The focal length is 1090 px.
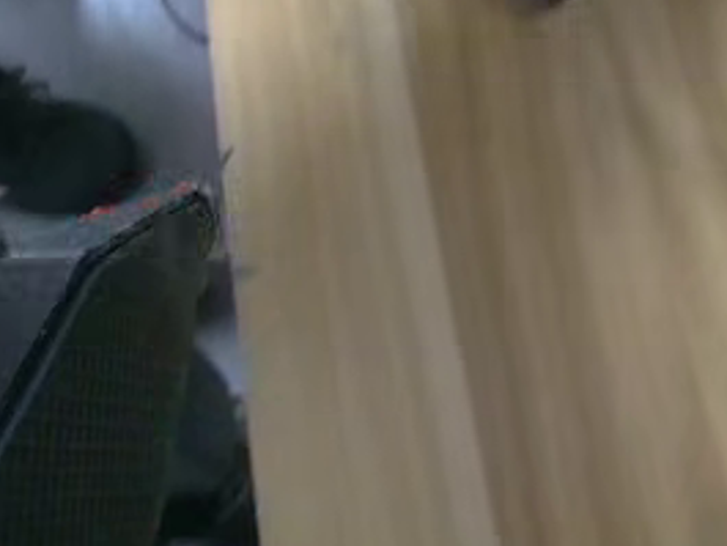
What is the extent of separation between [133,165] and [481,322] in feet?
2.69

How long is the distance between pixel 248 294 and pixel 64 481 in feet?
0.77

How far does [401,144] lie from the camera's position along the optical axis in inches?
12.43

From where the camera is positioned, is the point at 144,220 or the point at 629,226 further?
the point at 629,226

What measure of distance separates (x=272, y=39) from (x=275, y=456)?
12.5cm

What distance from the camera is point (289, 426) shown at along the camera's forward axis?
0.963 feet

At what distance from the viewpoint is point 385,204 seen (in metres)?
0.31

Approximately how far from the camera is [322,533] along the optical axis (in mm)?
282

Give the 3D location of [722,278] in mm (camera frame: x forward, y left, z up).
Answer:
(287, -97, -2)

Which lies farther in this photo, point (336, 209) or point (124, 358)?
point (336, 209)

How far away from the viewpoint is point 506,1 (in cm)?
32.3

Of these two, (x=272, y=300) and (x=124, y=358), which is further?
(x=272, y=300)

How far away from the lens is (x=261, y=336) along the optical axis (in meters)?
0.30

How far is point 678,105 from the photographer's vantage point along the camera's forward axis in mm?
303

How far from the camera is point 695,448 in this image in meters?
0.27

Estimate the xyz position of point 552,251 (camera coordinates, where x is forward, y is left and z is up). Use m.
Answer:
(0.297, -0.052, 0.006)

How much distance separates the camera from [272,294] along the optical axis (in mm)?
307

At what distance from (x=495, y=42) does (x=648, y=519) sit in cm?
14.3

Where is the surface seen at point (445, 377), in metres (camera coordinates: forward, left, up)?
(0.292, -0.022, -0.027)

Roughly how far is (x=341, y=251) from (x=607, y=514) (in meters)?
0.10

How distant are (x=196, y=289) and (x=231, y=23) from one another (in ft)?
0.81
